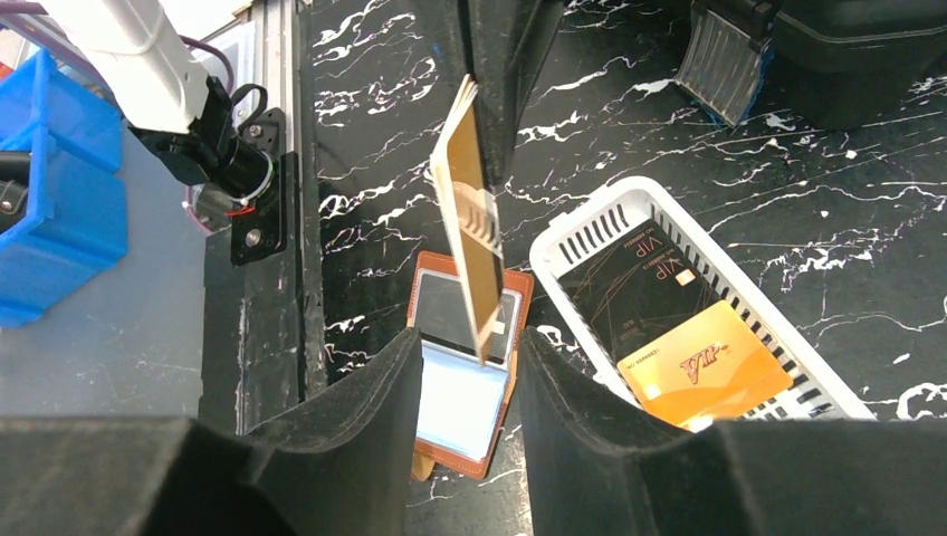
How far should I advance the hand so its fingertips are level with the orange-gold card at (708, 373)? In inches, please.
2.7 inches
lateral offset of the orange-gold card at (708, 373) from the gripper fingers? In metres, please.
right by 0.155 metres
